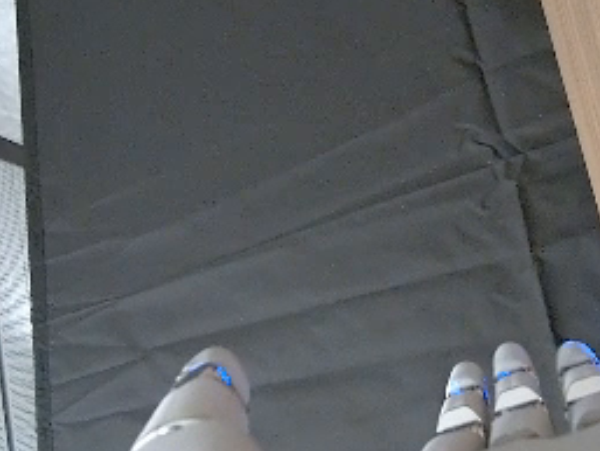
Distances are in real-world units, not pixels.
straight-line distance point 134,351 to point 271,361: 22.9 cm.
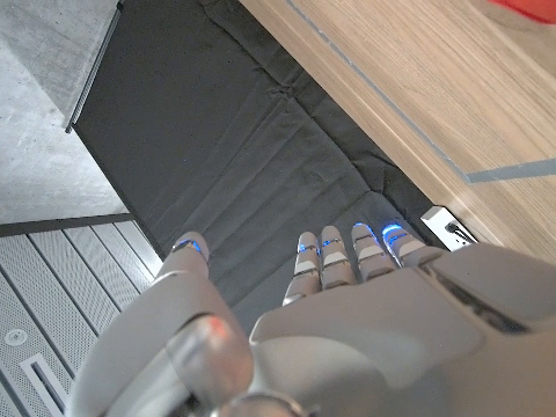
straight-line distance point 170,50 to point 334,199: 81.8 cm.
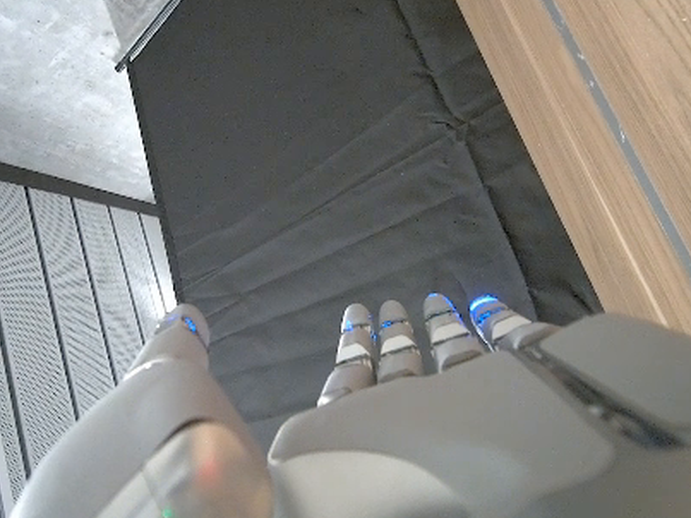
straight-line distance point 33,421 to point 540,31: 158.0 cm.
